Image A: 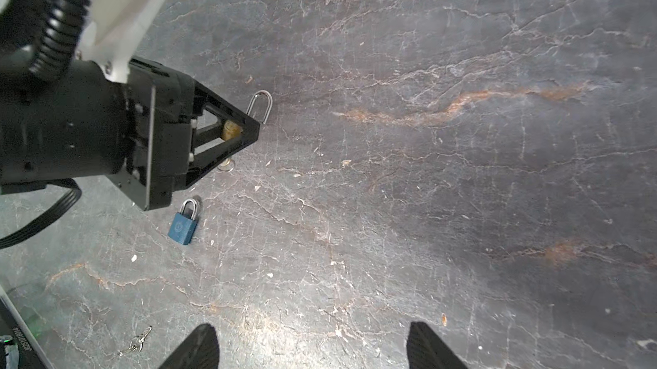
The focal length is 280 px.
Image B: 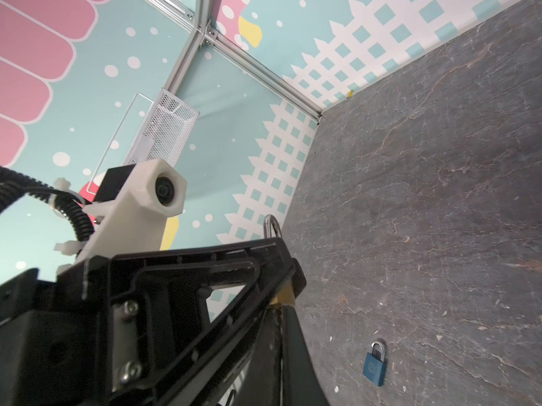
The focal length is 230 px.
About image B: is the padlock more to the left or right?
right
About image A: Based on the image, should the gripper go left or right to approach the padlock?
left
